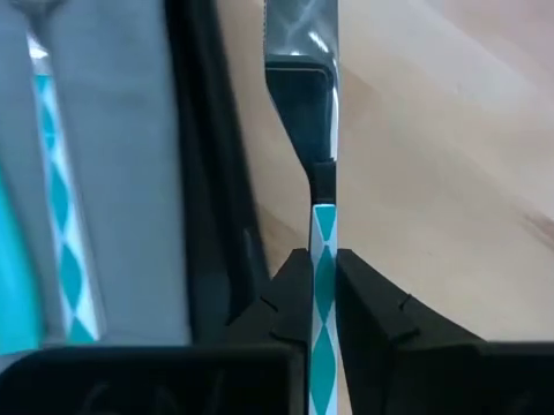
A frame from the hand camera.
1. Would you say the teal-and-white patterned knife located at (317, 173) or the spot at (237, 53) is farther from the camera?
The spot at (237, 53).
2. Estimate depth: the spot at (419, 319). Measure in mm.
Around 64 mm.
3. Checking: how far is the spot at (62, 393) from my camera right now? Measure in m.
Around 0.037 m.
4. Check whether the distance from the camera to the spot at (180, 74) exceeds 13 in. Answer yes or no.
No.
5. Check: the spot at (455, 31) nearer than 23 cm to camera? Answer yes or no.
Yes.
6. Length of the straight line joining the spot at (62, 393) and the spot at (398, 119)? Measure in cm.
Around 16.8 cm.
